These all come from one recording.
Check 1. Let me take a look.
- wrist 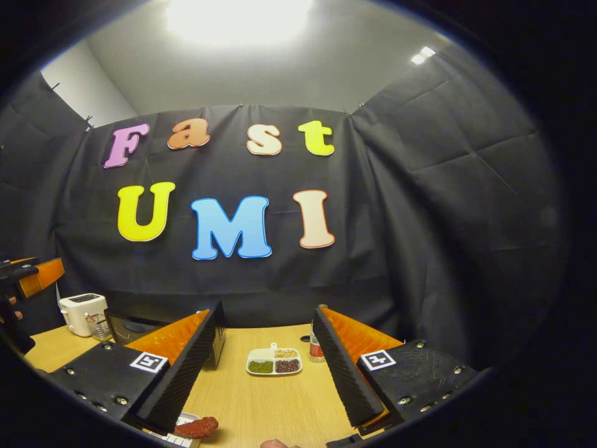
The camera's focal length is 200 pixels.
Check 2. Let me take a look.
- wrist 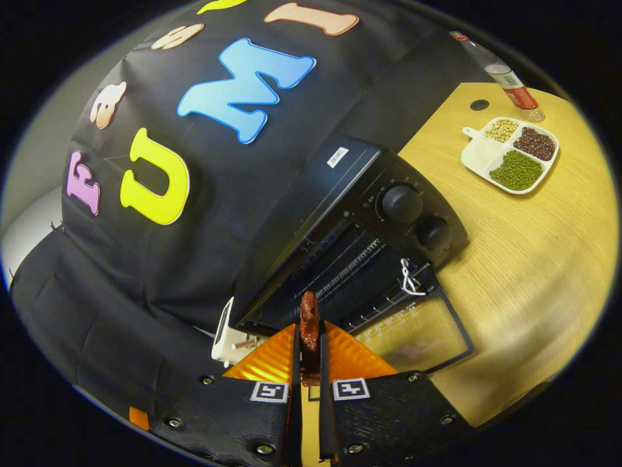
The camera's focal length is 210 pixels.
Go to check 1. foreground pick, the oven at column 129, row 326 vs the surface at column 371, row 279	The oven at column 129, row 326.
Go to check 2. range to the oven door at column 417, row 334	7.7 in.
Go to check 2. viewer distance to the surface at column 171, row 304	30.3 in.
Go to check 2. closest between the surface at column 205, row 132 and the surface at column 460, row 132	The surface at column 460, row 132.
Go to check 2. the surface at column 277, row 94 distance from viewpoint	16.1 in.
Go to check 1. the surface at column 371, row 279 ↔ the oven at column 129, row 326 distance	37.4 in.
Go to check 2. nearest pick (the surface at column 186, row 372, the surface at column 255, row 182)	The surface at column 255, row 182.
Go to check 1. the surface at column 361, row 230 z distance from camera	35.5 in.
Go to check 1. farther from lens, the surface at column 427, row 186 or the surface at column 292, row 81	The surface at column 292, row 81.
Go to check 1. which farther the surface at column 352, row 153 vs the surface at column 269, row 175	The surface at column 352, row 153.
